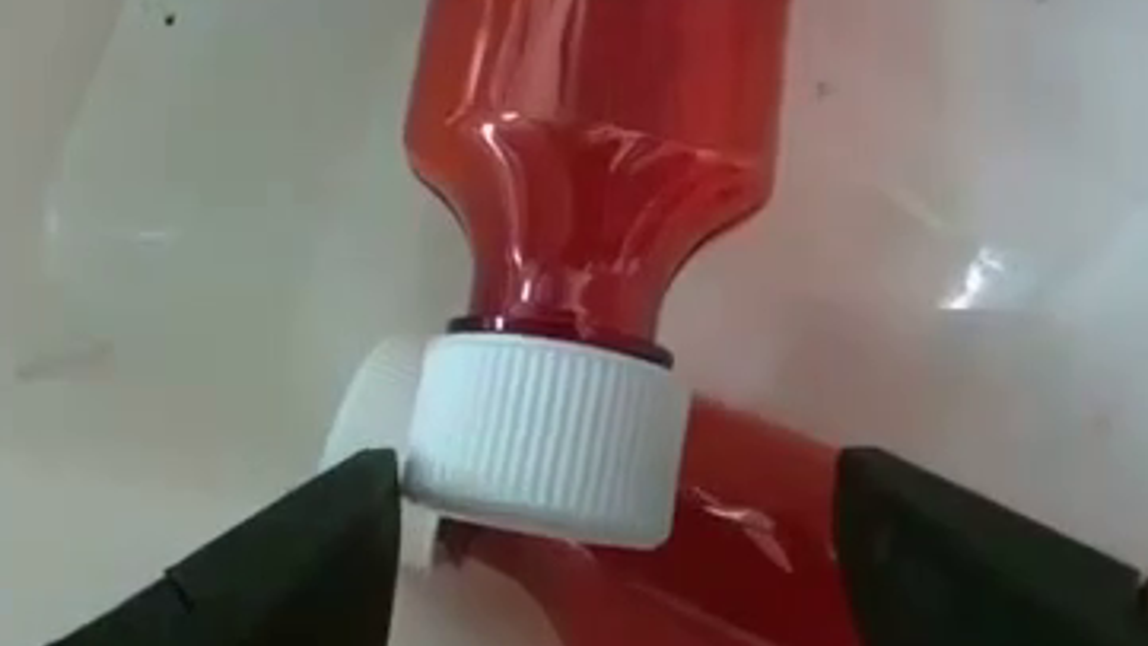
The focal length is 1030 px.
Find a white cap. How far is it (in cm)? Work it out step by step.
Position in the image: (539, 424)
Edge pixels: (412, 413), (678, 460)
Apparent size = √((678 - 412)² + (460 - 413)²) = 270 px
True size ≈ 2.9 cm
Distance from the camera = focal length × true size / apparent size = 1030 × 2.9 / 270 = 11.1 cm
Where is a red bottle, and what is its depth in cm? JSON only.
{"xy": [599, 11], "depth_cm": 11.2}
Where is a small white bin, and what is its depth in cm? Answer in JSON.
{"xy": [1095, 202], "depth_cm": 14.3}
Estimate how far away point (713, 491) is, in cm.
12.6
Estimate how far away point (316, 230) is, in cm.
16.2
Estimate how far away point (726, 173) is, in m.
0.12
